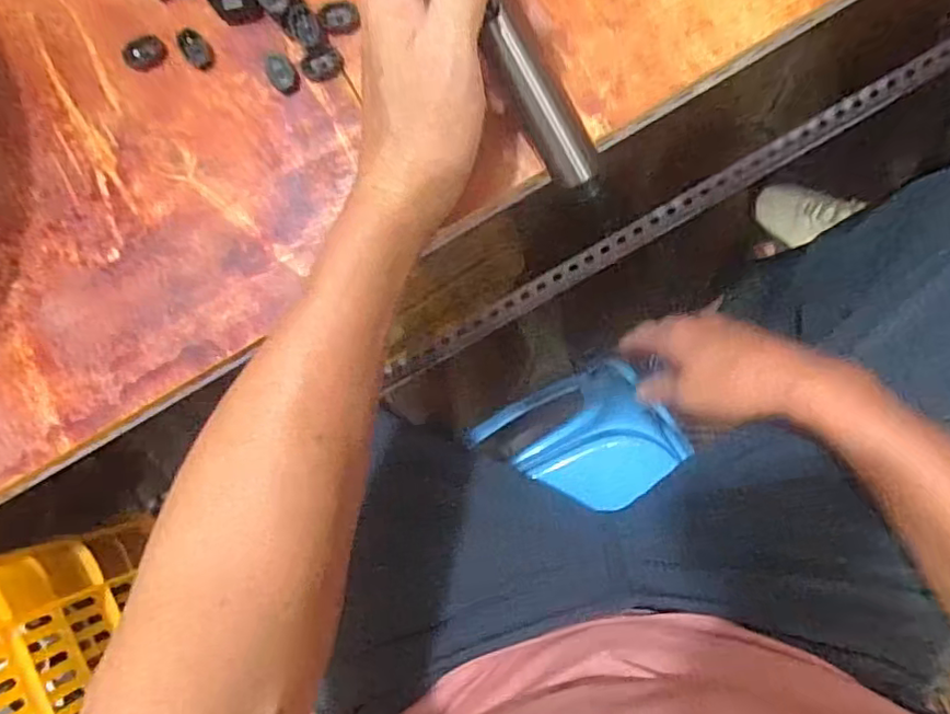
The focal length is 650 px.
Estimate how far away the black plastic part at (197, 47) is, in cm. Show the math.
Edges: (183, 29), (209, 69)
Real size ~ 2.6 cm
Apparent size = sqrt((209 - 183)**2 + (69 - 29)**2) = 48 px
Distance = focal length * real size / apparent size = 650 * 2.6 / 48 = 35.2 cm
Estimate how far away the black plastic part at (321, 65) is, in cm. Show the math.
Edges: (301, 71), (343, 59)
Real size ~ 2.4 cm
Apparent size = sqrt((343 - 301)**2 + (71 - 59)**2) = 44 px
Distance = focal length * real size / apparent size = 650 * 2.4 / 44 = 35.5 cm
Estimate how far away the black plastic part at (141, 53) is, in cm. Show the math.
Edges: (124, 62), (165, 44)
Real size ~ 2.5 cm
Apparent size = sqrt((165 - 124)**2 + (62 - 44)**2) = 45 px
Distance = focal length * real size / apparent size = 650 * 2.5 / 45 = 36.1 cm
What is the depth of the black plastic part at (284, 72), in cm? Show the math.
Edges: (271, 53), (292, 94)
Real size ~ 2.5 cm
Apparent size = sqrt((292 - 271)**2 + (94 - 53)**2) = 46 px
Distance = focal length * real size / apparent size = 650 * 2.5 / 46 = 35.3 cm
